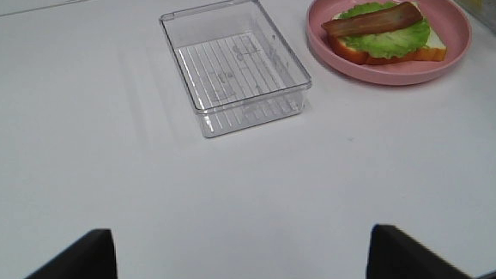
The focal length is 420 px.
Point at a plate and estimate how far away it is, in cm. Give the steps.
Pixel: (444, 15)
Opposite edges: (306, 32), (470, 32)
Size in the image = 470 - 306 = 164 px
Actual size ~ 20.5 cm
Depth = focal length * actual size / size in the image = 420 * 20.5 / 164 = 52.5 cm
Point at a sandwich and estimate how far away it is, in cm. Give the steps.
Pixel: (374, 33)
Opposite edges: (328, 36), (432, 29)
Size in the image = sqrt((432 - 328)**2 + (36 - 29)**2) = 104 px
Actual size ~ 13.0 cm
Depth = focal length * actual size / size in the image = 420 * 13.0 / 104 = 52.5 cm
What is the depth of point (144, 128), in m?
0.484
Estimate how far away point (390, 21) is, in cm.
54.7
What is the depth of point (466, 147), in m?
0.457
